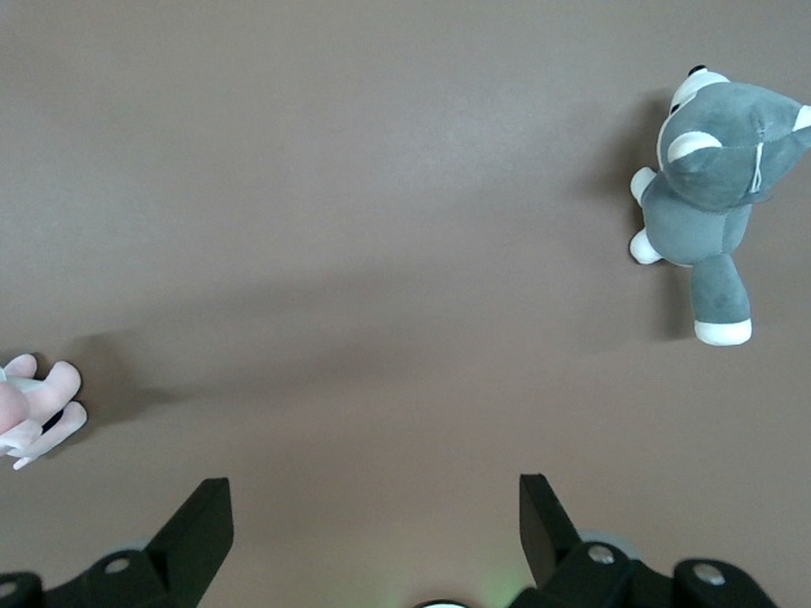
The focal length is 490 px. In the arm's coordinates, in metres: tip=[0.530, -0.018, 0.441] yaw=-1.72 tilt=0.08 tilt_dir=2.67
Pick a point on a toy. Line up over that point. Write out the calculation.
Toy: pixel (730, 136)
Where the gripper would land: (405, 284)
Offset right in the image ≈ 0.284 m
Offset up in the image ≈ 0.151 m
Image right, in the arm's axes = (cos(yaw), sin(yaw)) = (cos(-1.72), sin(-1.72)) = (-0.149, -0.989)
Image up, in the arm's axes = (-sin(yaw), cos(yaw)) = (0.989, -0.149)
Move = offset right * image right + offset up * image up = 0.284 * (-0.149, -0.989) + 0.151 * (0.989, -0.149) = (0.107, -0.303) m
Goal = tip + move = (0.530, -0.018) + (0.107, -0.303) = (0.637, -0.321) m
Distance to move = sqrt(0.107^2 + (-0.303)^2) = 0.321 m
Lined up before moving (within 0.02 m)? 0.321 >= 0.02, so no
